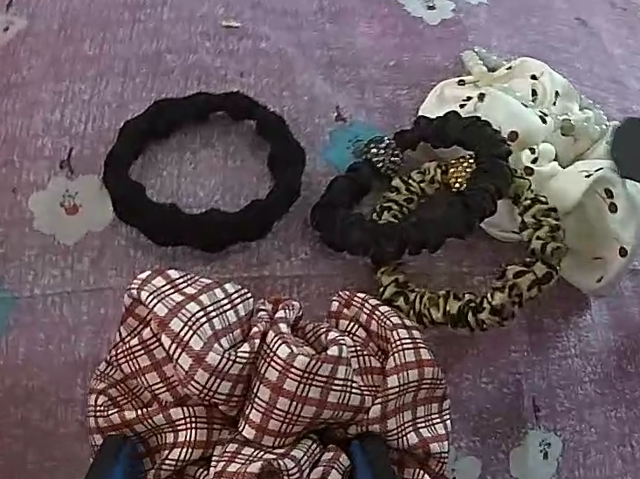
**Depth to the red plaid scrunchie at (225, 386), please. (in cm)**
It's 10.8 cm away.

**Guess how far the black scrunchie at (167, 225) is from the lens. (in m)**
Depth: 0.142 m.

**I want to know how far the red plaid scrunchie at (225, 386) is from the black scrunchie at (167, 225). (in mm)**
Best guess: 54 mm.

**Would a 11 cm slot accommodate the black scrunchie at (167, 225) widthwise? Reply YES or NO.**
YES

